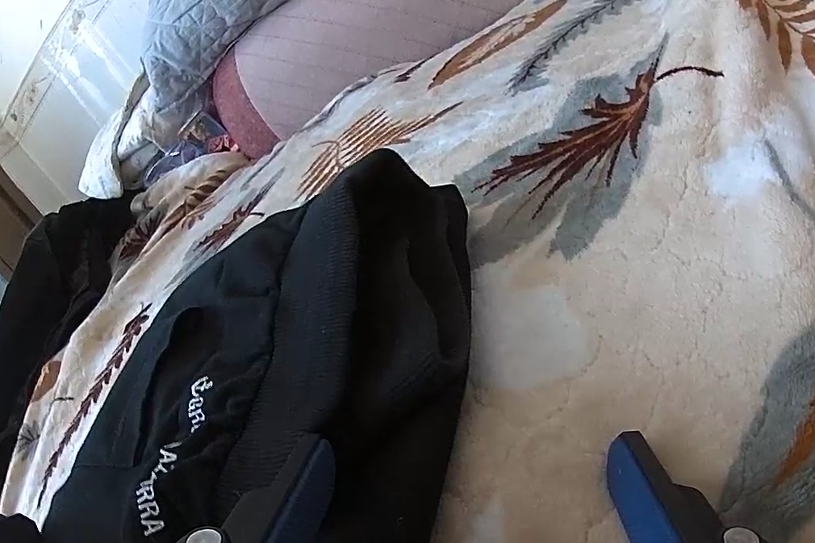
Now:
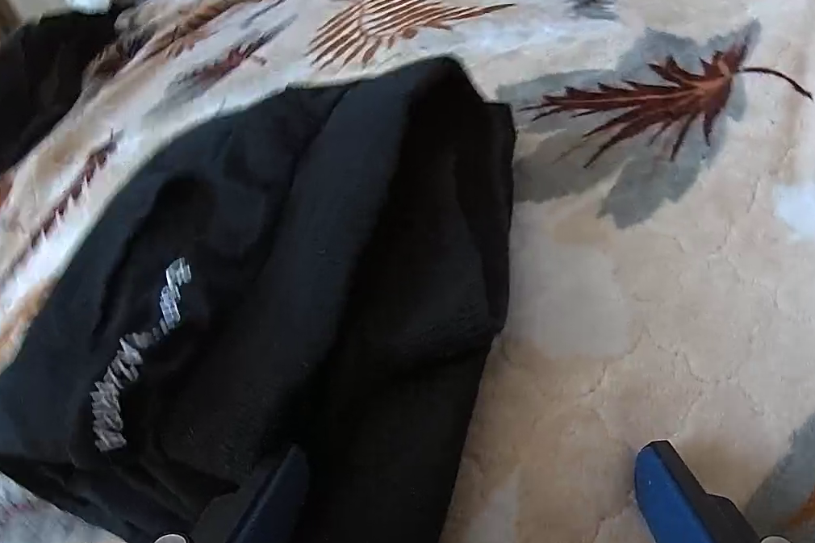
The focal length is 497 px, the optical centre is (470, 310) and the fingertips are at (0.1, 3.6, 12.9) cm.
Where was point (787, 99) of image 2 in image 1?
[699, 86]
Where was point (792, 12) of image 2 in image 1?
[691, 9]
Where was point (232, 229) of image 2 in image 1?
[240, 340]
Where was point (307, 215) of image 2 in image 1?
[297, 309]
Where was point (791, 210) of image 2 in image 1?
[722, 182]
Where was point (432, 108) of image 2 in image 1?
[373, 189]
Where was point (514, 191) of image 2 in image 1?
[471, 259]
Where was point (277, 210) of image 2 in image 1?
[273, 314]
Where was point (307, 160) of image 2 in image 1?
[288, 267]
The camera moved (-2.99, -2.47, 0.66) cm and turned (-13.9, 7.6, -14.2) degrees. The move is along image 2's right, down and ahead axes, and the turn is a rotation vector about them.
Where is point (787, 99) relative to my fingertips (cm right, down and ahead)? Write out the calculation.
In image 1: (699, 86)
Lens distortion: too large to triangulate
Estimated depth ≈ 15.7 cm
Right of the camera ≈ 12.8 cm
Down from the camera ≈ -8.5 cm
From the fingertips = (right, down, depth) − fingertips = (12.8, -8.5, 15.7) − (0.1, 3.6, 12.9) = (12.7, -12.1, 2.8) cm
Between the fingers? no
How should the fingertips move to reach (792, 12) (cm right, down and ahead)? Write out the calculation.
In image 1: (691, 9)
Lens distortion: too large to triangulate
Estimated depth ≈ 17.7 cm
Right of the camera ≈ 16.2 cm
Down from the camera ≈ -15.0 cm
From the fingertips = (right, down, depth) − fingertips = (16.2, -15.0, 17.7) − (0.1, 3.6, 12.9) = (16.1, -18.6, 4.8) cm
Between the fingers? no
